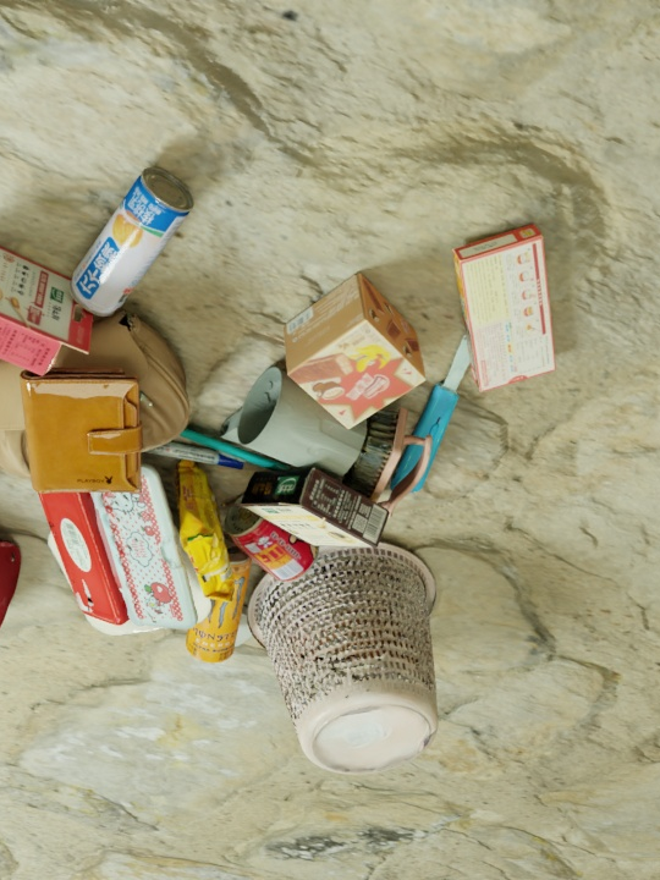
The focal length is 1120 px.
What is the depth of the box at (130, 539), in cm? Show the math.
Edge pixels: (142, 467), (190, 626)
Physical size ≈ 17.5 cm
Size in pixels = √((190 - 142)² + (626 - 467)²) = 166 px
Depth = focal length × physical size / size in pixels = 1120 × 17.5 / 166 = 118.1 cm
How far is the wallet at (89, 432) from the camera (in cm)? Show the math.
Edge pixels: (24, 434), (142, 434)
Physical size ≈ 10.8 cm
Size in pixels = 142 - 24 = 118 px
Depth = focal length × physical size / size in pixels = 1120 × 10.8 / 118 = 102.5 cm
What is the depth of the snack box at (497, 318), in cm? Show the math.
Edge pixels: (495, 233), (520, 381)
Physical size ≈ 14.0 cm
Size in pixels = √((520 - 495)² + (381 - 233)²) = 150 px
Depth = focal length × physical size / size in pixels = 1120 × 14.0 / 150 = 104.5 cm
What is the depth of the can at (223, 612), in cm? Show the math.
Edge pixels: (249, 558), (198, 659)
Physical size ≈ 12.9 cm
Size in pixels = √((249 - 198)² + (659 - 558)²) = 113 px
Depth = focal length × physical size / size in pixels = 1120 × 12.9 / 113 = 127.9 cm
